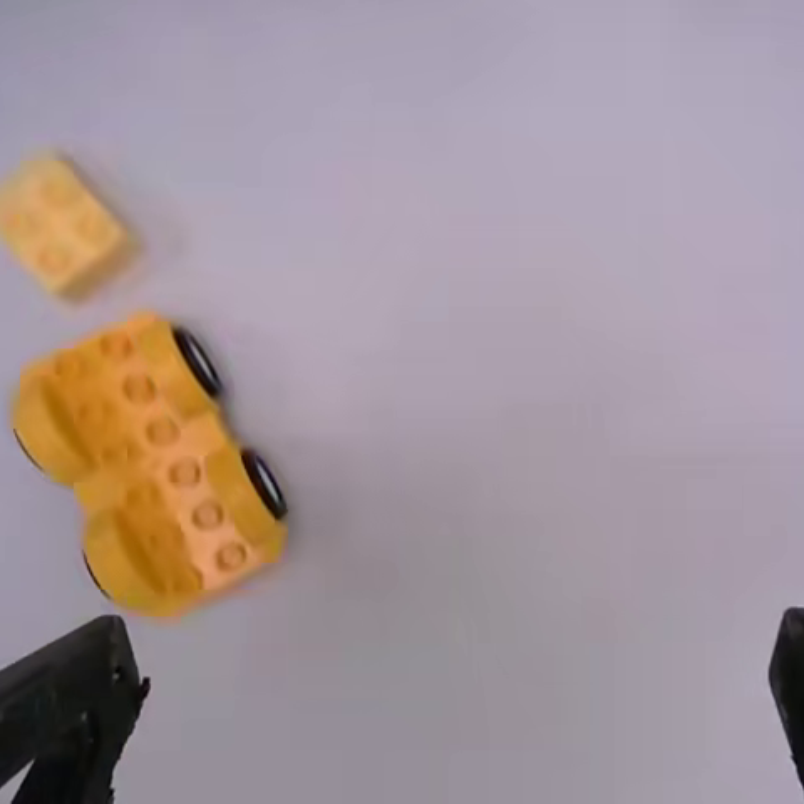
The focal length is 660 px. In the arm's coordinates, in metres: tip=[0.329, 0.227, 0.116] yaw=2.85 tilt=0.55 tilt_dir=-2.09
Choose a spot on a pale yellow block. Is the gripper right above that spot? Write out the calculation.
Pale yellow block: pixel (44, 213)
Going straight down, the gripper lands at: (401, 538)
Error right in the image ≈ -0.119 m
Error up in the image ≈ 0.111 m
Image right, in the arm's axes = (cos(yaw), sin(yaw)) = (cos(2.85), sin(2.85)) = (-0.958, 0.287)
Image up, in the arm's axes = (-sin(yaw), cos(yaw)) = (-0.287, -0.958)
Move = error right * image right + error up * image up = -0.119 * (-0.958, 0.287) + 0.111 * (-0.287, -0.958) = (0.082, -0.140) m
Goal = tip + move = (0.329, 0.227) + (0.082, -0.140) = (0.411, 0.087) m
Distance to move = sqrt(0.082^2 + (-0.140)^2) = 0.162 m
Lined up (within 0.02 m)? 0.162 >= 0.02, so no
